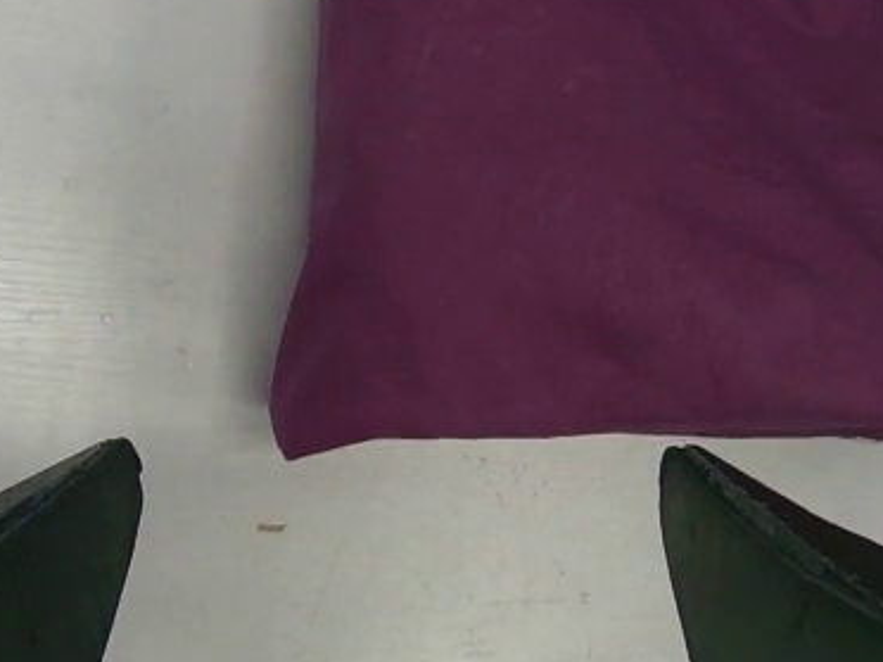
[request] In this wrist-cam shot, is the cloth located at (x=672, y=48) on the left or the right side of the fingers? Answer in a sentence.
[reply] The cloth located at (x=672, y=48) is positioned to the gripper's right.
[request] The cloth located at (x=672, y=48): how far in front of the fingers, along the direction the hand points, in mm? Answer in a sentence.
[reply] The fingertips would draw even with the cloth located at (x=672, y=48) after a forward move of 233 mm.
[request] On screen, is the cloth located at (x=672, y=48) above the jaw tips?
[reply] Yes.
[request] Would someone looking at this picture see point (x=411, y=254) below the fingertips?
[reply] No.
